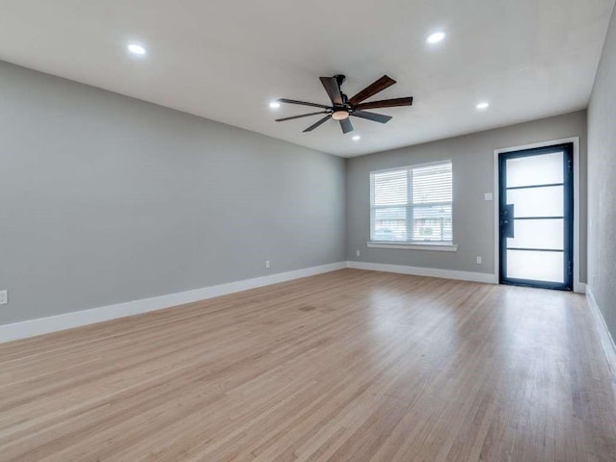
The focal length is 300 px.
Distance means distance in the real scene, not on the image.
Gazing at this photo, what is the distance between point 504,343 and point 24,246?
15.6 feet

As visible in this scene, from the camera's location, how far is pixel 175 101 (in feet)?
13.1

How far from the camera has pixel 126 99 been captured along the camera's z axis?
3777 mm

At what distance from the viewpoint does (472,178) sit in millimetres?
5556

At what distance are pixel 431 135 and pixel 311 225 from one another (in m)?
2.90

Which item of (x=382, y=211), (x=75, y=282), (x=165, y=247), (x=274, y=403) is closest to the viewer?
(x=274, y=403)

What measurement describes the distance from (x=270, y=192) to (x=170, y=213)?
191 centimetres

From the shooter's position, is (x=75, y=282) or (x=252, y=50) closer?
(x=252, y=50)

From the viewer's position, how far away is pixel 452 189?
19.1ft

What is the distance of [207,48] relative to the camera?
2812mm

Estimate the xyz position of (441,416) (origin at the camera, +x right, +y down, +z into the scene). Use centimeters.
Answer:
(75, 105, 171)

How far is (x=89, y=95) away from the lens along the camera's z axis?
11.4 feet

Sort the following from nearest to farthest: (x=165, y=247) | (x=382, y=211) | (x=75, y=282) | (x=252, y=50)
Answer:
1. (x=252, y=50)
2. (x=75, y=282)
3. (x=165, y=247)
4. (x=382, y=211)

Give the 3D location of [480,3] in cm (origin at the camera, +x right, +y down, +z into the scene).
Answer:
(130, -171, 227)

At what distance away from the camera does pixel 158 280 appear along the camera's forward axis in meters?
4.04

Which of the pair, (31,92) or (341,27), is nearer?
(341,27)

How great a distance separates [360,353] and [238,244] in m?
3.07

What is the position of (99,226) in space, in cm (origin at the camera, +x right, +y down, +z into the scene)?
(-245, -5, 355)

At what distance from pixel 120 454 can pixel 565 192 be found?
611 cm

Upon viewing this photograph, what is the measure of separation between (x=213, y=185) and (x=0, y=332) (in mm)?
2882

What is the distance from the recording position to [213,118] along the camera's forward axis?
4624 mm

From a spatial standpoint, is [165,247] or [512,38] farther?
[165,247]

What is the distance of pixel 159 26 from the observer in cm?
250
